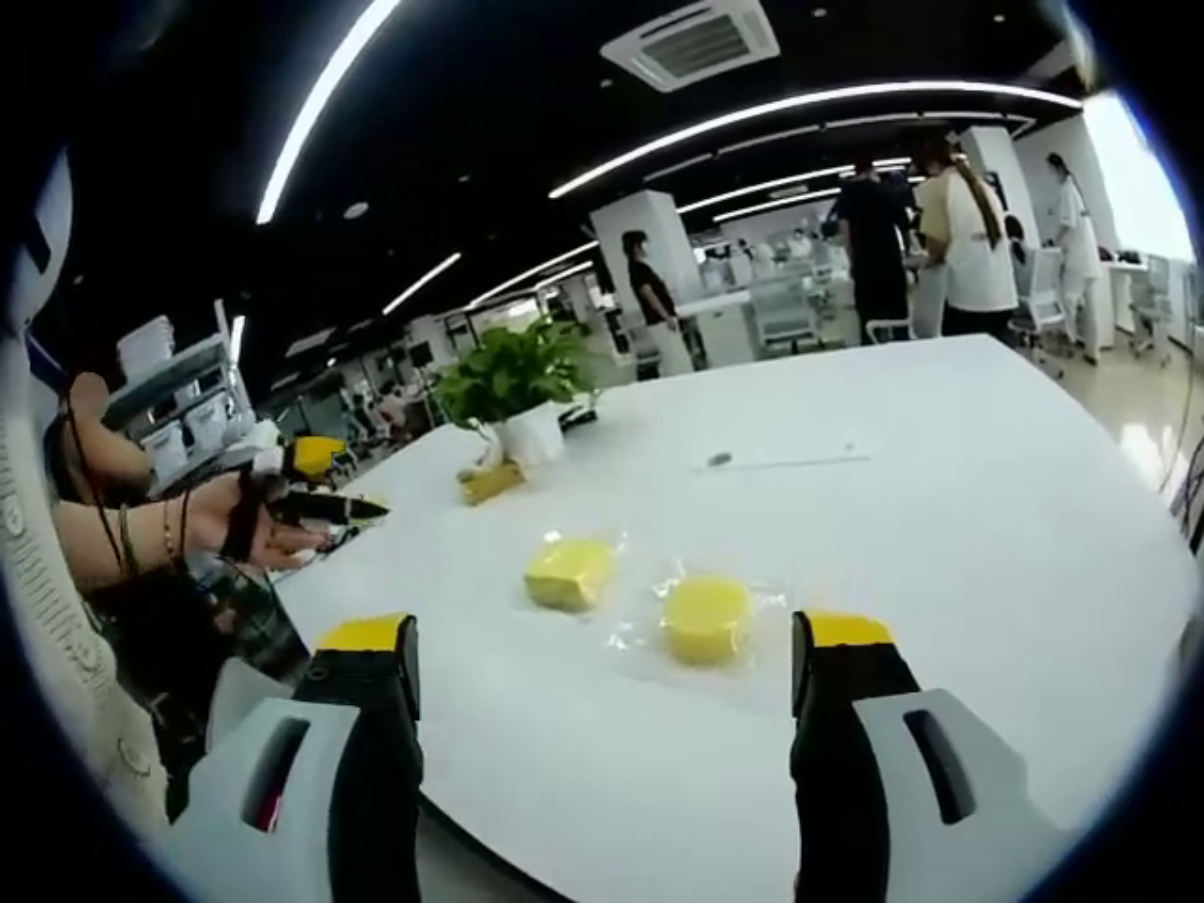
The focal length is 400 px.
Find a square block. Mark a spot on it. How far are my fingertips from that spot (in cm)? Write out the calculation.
Where the fingertips would meet: at (638, 606), depth ≈ 12.8 cm
Square block: at (569, 570), depth ≈ 42.6 cm
Ahead = object depth - fingertip depth = 42.6 - 12.8 = 29.8 cm
Right of the fingertips ≈ -5.2 cm
Down from the fingertips ≈ 8.5 cm
Straight-line distance = √(ahead² + right² + down²) = √(29.8² + (-5.2)² + 8.5²) = 31.4 cm
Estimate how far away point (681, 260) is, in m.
5.604
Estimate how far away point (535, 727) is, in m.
0.280
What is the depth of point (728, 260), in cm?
529.3
